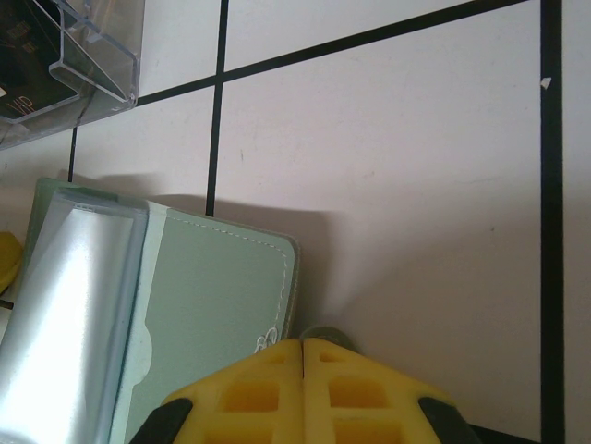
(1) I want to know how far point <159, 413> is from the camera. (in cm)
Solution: 6.0 cm
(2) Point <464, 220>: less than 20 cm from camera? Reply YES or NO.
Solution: YES
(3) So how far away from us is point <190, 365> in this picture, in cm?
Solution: 12.1 cm
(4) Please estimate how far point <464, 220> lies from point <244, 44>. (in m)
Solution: 0.095 m
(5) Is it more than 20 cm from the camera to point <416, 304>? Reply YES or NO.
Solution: NO
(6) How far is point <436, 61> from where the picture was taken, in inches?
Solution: 3.6 in
